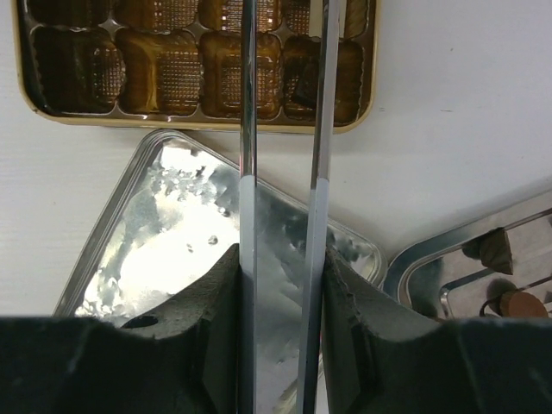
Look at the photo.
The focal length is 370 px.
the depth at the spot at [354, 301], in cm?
8.7
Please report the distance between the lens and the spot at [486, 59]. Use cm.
23.7
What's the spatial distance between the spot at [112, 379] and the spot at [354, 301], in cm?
6.1
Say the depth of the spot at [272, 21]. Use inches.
8.3
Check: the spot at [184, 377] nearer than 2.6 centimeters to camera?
No
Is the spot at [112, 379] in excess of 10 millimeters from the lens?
Yes
